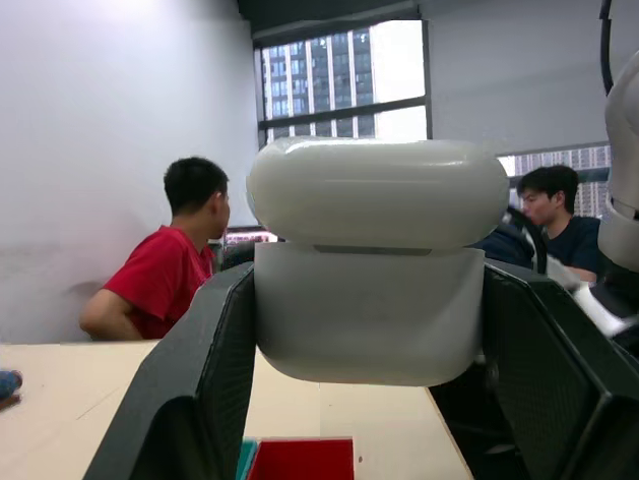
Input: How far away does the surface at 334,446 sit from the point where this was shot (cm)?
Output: 30.7
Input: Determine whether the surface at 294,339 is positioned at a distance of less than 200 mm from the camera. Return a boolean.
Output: true
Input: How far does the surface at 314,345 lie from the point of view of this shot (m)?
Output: 0.087
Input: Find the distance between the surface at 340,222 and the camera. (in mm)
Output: 79
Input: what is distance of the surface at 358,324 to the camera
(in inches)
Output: 3.4
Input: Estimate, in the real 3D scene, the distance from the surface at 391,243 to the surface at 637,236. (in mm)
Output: 225
